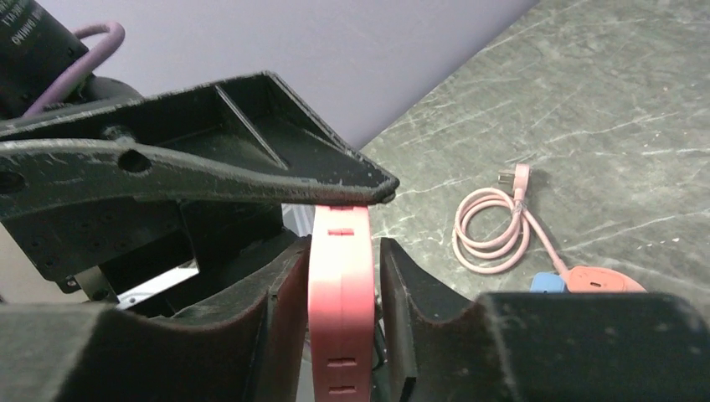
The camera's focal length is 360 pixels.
Q: Suppose the picture is rotated 270 degrees counterclockwise. Is the blue charger block near (546,278) then in the bottom or top half?
A: bottom
Q: After rotating the image 360 degrees, does the pink charger appear to the left of the blue charger block near (546,278)?
A: yes
Q: Does `assert z(the pink charger) <= z(the blue charger block near (546,278))` pass, with z the distance along the camera's optical axis?
A: yes
Q: Moving straight at a fixed speed, which of the blue charger block near (546,278) or the pink charger would take the camera fewer seconds to touch?
A: the pink charger
